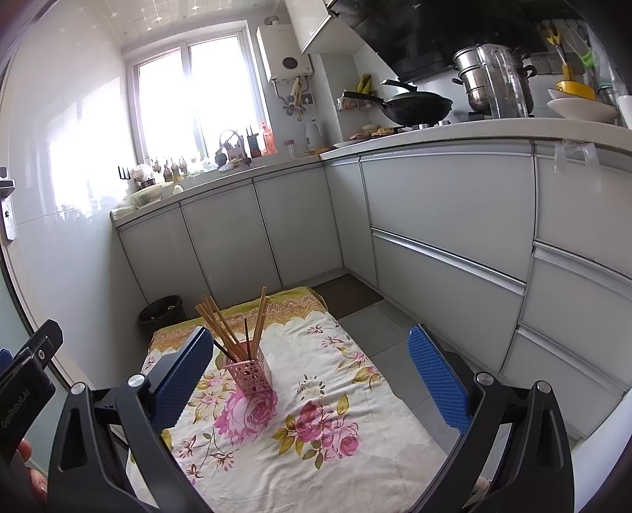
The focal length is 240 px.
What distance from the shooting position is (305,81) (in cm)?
151.7

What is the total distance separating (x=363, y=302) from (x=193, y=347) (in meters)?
1.241

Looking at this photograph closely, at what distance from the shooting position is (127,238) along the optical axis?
1035 millimetres

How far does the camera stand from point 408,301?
96.1 centimetres

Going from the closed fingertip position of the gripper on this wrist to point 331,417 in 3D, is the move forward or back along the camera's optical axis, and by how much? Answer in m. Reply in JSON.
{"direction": "forward", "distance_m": 0.253}

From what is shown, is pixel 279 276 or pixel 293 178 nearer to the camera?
pixel 293 178

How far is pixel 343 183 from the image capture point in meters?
1.167

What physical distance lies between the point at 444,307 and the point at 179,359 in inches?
33.39

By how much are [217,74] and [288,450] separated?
2297 mm

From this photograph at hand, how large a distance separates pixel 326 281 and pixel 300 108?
4.329ft

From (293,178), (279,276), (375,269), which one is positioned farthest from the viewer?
(279,276)

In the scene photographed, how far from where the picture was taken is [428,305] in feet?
2.736

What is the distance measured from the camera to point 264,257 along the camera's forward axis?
4.403 feet

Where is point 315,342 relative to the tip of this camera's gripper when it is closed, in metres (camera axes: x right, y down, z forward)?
(0.008, 0.172, 0.473)

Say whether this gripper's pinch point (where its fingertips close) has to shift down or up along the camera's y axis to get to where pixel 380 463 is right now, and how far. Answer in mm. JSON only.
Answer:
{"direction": "down", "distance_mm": 279}

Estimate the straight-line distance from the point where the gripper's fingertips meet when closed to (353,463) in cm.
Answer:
33.0

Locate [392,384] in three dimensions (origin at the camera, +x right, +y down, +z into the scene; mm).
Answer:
(286, 435, 748)

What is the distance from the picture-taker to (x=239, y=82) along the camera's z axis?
153.3 centimetres

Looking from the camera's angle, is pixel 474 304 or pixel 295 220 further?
pixel 295 220

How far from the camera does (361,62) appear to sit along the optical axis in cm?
129.8

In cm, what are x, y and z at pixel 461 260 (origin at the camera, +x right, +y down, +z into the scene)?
(43.8, -0.1, 61.8)

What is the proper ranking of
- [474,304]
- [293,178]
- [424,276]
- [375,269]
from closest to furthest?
[474,304] < [424,276] < [375,269] < [293,178]

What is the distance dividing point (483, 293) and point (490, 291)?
0.097ft

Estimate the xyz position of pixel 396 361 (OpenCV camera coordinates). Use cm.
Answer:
(32.6, 38.6, 83.9)

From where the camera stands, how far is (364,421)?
1.172 ft

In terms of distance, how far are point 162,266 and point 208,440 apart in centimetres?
105.1
